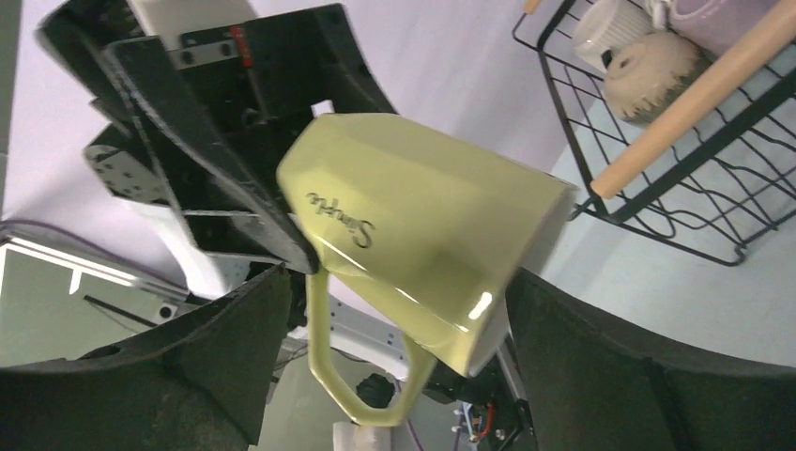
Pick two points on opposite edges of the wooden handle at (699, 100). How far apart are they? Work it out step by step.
True span ≈ 1.8 cm
Edges: (688, 88), (709, 111)
Span in pixels = √((709 − 688)² + (111 − 88)²) = 31 px
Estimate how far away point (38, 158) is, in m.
0.746
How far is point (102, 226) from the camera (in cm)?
81.3
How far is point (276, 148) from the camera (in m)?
0.224
